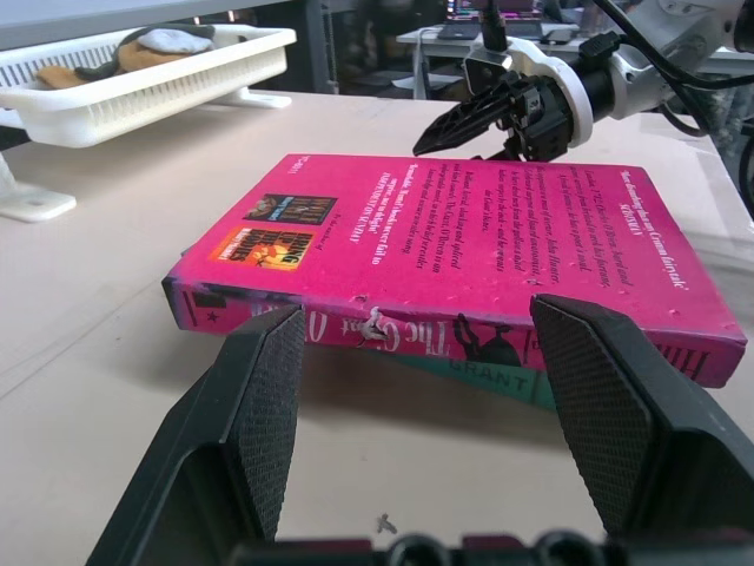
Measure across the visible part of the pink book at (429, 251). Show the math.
Actual size ≈ 23.8 cm
Endpoints: (211, 229), (711, 281)
Size in pixels = √((711 - 211)² + (281 - 229)²) = 503 px
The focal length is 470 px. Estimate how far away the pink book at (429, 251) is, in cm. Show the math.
Distance = focal length · actual size / size in pixels = 470 · 23.8 / 503 = 22.2 cm
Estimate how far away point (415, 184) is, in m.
0.278
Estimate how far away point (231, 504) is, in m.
0.063
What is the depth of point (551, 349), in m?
0.095
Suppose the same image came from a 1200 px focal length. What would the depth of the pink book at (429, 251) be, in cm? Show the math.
Distance = focal length · actual size / size in pixels = 1200 · 23.8 / 503 = 56.8 cm
